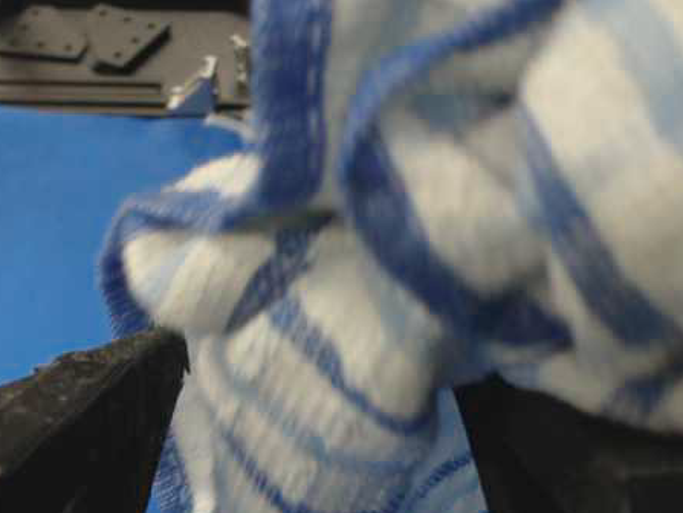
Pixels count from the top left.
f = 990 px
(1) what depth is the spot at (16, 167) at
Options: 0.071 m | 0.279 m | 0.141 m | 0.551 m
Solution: 0.551 m
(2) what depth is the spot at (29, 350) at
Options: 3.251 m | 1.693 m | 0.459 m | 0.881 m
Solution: 0.459 m
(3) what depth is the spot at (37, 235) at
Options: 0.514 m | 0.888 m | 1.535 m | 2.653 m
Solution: 0.514 m
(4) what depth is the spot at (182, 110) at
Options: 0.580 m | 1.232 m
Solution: 0.580 m
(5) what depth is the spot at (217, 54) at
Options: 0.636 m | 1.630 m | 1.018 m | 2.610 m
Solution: 0.636 m
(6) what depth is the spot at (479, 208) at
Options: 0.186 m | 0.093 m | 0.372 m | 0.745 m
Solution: 0.093 m
